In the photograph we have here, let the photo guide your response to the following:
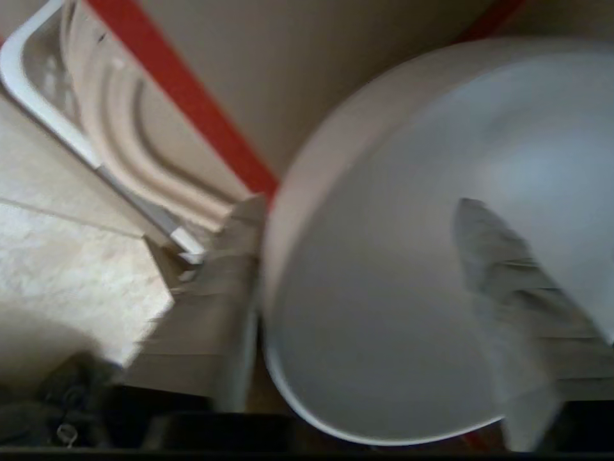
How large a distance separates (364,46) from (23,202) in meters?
0.567

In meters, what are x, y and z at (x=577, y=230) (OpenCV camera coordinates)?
(0.101, 0.000, 0.149)

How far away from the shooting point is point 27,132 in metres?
0.523

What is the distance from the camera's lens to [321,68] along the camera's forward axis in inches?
5.11

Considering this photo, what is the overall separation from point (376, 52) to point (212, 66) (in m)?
0.056

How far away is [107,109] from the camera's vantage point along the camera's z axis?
7.93 inches

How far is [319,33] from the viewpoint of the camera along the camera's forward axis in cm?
12.5

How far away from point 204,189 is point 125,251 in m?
0.470

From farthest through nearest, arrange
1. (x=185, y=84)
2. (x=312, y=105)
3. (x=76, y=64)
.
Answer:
(x=76, y=64) > (x=312, y=105) > (x=185, y=84)

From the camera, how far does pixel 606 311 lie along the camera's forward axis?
0.150 metres

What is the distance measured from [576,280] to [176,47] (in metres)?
0.159

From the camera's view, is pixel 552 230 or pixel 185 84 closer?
pixel 185 84

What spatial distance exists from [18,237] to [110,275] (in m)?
0.131

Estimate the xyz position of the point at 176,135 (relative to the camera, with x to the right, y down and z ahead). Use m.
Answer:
(-0.067, -0.049, 0.215)

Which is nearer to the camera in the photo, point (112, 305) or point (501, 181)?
point (501, 181)

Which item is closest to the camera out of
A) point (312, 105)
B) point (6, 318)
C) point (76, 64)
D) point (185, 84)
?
point (185, 84)

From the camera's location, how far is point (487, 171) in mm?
145

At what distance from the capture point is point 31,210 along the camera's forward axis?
559 mm

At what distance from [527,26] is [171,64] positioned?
0.145 metres

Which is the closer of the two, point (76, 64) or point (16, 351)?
point (76, 64)

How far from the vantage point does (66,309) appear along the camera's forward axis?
2.077 feet

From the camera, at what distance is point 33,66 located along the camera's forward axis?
27.6 centimetres

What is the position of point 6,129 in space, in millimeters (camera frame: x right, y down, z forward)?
(-359, -121, 510)
